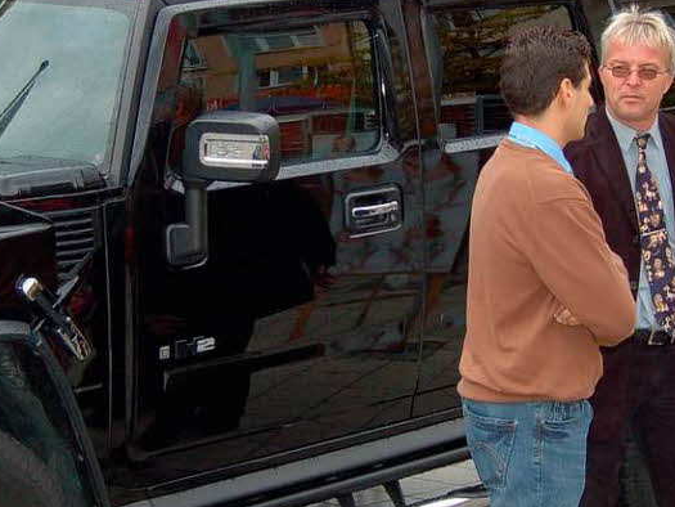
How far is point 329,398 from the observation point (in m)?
5.04

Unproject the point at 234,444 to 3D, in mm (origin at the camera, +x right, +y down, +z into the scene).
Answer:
(-302, 560, 4794)

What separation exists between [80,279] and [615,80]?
1.62 meters

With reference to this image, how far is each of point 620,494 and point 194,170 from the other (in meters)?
2.39

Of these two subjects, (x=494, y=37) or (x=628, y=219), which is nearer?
(x=628, y=219)

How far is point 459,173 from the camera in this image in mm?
5367

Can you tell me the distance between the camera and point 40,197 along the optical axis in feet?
14.2

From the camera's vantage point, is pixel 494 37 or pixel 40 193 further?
pixel 494 37

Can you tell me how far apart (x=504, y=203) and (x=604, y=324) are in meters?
0.36

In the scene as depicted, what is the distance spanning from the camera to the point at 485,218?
3.83 metres

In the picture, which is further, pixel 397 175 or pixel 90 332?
pixel 397 175

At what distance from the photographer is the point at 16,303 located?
13.8ft

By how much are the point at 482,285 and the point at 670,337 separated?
1069 mm

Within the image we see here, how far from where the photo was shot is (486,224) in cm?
382

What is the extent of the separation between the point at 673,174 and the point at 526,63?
1.04 m

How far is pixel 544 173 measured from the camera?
12.3 ft

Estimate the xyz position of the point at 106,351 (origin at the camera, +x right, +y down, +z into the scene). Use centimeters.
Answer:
(-63, 27, 442)

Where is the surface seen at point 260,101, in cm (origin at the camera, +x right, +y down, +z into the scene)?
(-23, -46, 489)

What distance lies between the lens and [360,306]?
5.06 meters

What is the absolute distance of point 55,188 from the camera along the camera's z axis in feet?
14.3

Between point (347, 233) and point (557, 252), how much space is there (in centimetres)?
139
